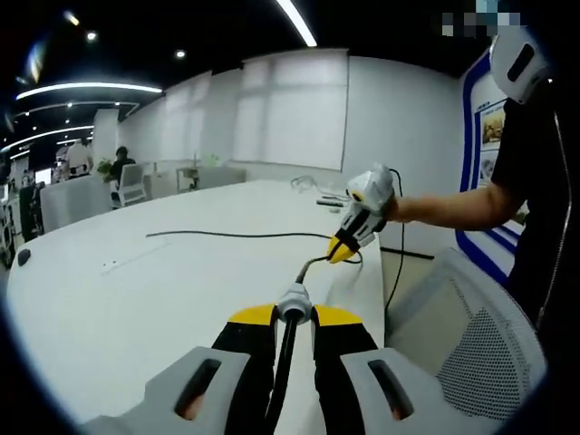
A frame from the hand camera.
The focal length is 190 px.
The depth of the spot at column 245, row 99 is 264 centimeters.
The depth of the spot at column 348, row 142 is 233 centimeters.
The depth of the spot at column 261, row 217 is 80 centimeters.
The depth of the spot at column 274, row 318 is 10 centimeters.
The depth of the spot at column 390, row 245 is 240 centimeters.
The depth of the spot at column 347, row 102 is 218 centimeters.
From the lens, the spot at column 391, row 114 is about 202 centimeters away.
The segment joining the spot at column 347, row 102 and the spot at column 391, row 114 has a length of 61 centimeters.
